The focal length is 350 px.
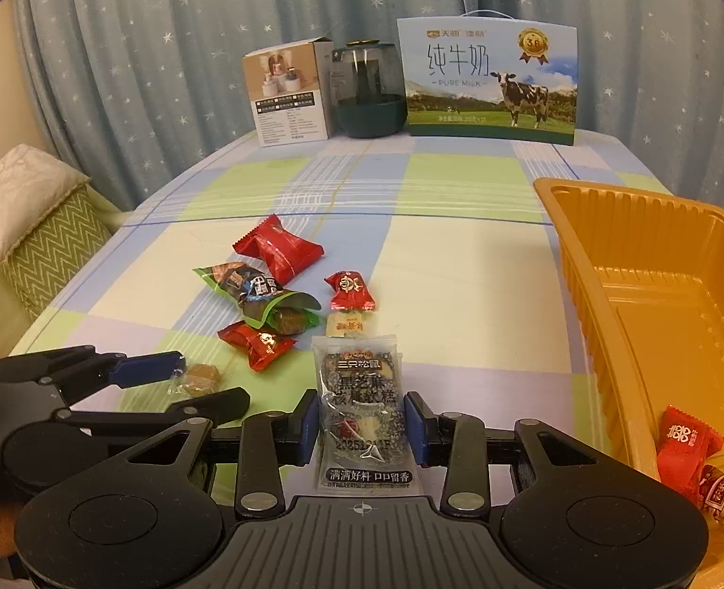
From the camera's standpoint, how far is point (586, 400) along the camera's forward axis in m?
0.166

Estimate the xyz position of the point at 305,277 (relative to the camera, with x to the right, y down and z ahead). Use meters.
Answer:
(-0.045, -0.014, 0.285)

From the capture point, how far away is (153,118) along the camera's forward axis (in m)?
0.880

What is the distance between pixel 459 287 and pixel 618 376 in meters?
0.152

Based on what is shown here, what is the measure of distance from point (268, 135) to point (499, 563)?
0.663 metres

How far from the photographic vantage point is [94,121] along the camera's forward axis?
0.869m

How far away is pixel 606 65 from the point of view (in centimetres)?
46.9

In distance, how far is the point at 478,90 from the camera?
0.453 metres

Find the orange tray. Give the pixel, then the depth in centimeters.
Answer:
(595, 281), 14.7 centimeters

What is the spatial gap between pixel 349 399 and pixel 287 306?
0.336ft

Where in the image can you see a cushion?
(37, 210)

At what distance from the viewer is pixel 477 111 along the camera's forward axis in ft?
1.558

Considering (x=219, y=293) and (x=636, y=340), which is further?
(x=219, y=293)

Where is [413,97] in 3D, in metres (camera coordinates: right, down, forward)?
(0.080, -0.308, 0.487)

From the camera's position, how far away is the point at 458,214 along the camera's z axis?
1.072ft

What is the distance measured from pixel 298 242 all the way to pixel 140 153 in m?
1.054

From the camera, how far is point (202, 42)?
0.666 meters

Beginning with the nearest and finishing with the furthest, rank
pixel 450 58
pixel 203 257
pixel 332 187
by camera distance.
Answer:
pixel 203 257 < pixel 332 187 < pixel 450 58

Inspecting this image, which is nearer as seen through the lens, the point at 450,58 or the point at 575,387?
the point at 575,387
